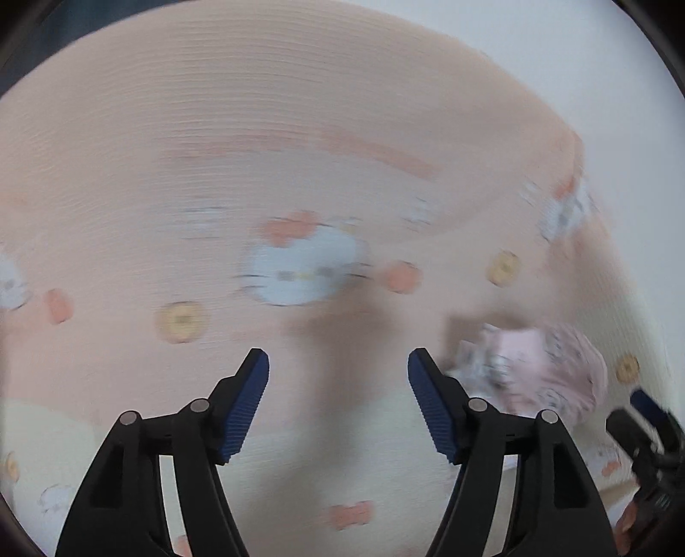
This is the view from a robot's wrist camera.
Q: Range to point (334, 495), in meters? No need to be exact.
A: It's roughly 0.24 m from the lens.
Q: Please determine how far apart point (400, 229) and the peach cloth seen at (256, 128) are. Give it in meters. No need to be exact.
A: Straight line: 0.25 m.
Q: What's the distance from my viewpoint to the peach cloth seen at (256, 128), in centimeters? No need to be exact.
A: Maybe 24 cm.
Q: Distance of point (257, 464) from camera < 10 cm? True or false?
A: False
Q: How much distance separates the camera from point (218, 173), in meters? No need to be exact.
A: It's 0.26 m away.
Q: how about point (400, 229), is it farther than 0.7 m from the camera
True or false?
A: False
